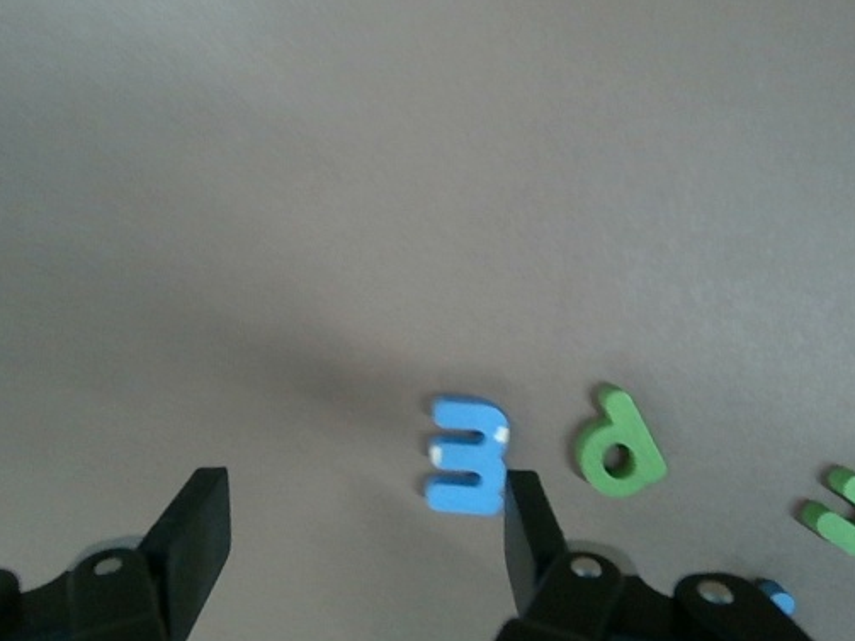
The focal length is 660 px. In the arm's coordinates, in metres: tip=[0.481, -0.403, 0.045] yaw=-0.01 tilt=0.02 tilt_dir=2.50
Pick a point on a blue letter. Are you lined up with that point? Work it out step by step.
Blue letter: at (466, 458)
Spot straight below the gripper: (377, 449)
Error right in the picture ≈ 0.029 m
Error up in the picture ≈ -0.001 m
Picture right, in the arm's axes = (cos(yaw), sin(yaw)) = (cos(-0.01), sin(-0.01)) = (1.000, -0.010)
Picture up, in the arm's axes = (-sin(yaw), cos(yaw)) = (0.010, 1.000)
Move = error right × picture right + error up × picture up = 0.029 × (1.000, -0.010) + (-0.001) × (0.010, 1.000) = (0.029, -0.001) m
Goal = tip + move = (0.481, -0.403) + (0.029, -0.001) = (0.510, -0.404) m
Length of the move = √(0.029² + (-0.001)²) = 0.029 m
Lined up (within 0.02 m)? 0.029 ≥ 0.02, so no
